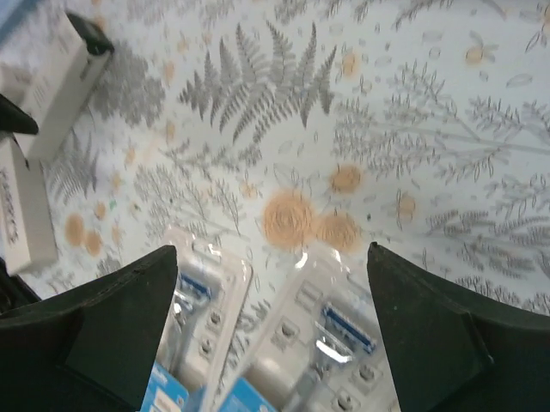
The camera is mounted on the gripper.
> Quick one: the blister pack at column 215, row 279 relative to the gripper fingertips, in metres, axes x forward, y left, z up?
(0.143, 0.051, -0.041)
